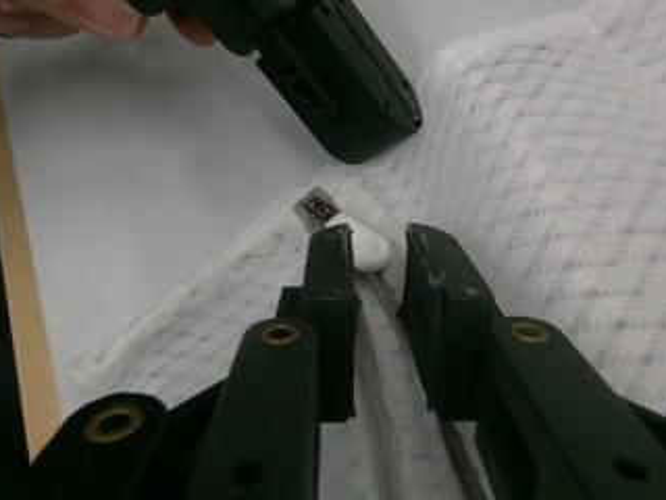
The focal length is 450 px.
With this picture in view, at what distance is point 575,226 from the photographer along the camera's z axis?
9.5cm

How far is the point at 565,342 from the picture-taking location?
63 mm

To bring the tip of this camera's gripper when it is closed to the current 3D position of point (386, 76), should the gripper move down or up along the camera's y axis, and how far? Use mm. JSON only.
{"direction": "up", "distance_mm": 50}

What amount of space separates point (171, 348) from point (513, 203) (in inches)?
3.85

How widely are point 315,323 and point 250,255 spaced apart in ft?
0.218

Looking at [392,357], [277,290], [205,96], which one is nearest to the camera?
[392,357]

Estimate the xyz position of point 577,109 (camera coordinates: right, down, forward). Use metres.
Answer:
(0.060, -0.034, 0.107)

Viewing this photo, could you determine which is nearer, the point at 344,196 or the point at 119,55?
the point at 344,196

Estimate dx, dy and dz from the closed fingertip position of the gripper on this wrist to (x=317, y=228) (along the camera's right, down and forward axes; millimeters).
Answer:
(-18, -13, 18)

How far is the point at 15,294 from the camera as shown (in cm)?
18.6

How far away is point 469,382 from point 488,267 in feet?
0.126

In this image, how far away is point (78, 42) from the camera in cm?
21.2

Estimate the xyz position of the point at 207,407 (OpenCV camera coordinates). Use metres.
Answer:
(-0.017, 0.022, 0.064)

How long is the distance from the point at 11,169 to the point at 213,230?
119 mm

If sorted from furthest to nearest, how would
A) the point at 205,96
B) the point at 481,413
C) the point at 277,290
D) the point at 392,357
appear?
the point at 205,96
the point at 277,290
the point at 392,357
the point at 481,413

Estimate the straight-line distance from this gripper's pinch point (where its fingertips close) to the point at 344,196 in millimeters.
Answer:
31

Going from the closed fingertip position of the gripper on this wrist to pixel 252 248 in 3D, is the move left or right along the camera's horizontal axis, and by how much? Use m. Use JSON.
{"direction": "left", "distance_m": 0.037}

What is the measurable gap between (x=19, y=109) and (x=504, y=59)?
20.7 cm

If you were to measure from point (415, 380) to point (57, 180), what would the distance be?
0.163m

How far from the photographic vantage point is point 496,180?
0.104 m

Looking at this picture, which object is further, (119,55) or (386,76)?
(119,55)

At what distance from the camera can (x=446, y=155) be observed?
0.115m

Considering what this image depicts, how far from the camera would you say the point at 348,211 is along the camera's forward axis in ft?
0.417

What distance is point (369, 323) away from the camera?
0.334ft

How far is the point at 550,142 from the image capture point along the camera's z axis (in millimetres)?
103

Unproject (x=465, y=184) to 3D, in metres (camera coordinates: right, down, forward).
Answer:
(0.033, -0.016, 0.111)

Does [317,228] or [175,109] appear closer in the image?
[317,228]
